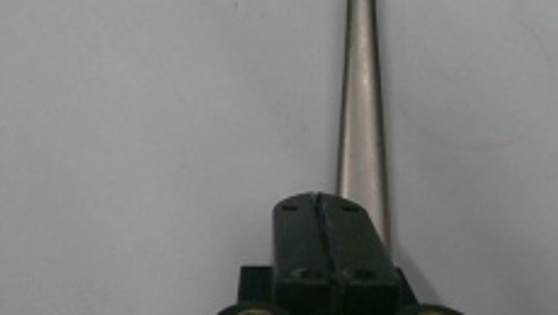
Operator: Tell me how far it is between the point at (268, 20) and the point at (442, 73). Give it in centimeters.
Robot: 4.4 cm
Operator: Tell me how far it is between the point at (83, 275) and the point at (532, 233). Give it in centimeters.
Robot: 9.8 cm
Operator: Tell me how far it is between the point at (98, 214) and the point at (530, 117). Give it in centimeters.
Robot: 10.1 cm
Operator: How far into the scene is the point at (98, 214), counting from the camera, in centimeters?
Robot: 11.8 cm
